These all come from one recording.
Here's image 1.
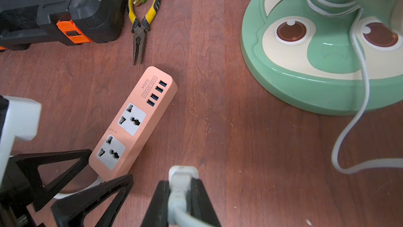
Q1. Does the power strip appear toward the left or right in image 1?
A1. left

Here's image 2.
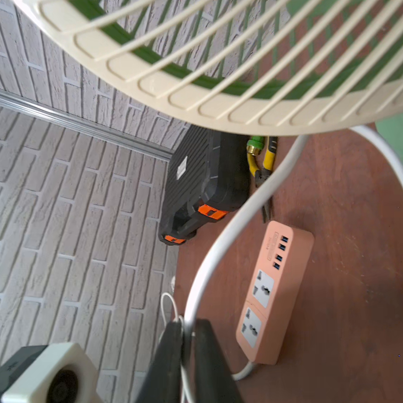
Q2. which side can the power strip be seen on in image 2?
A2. right

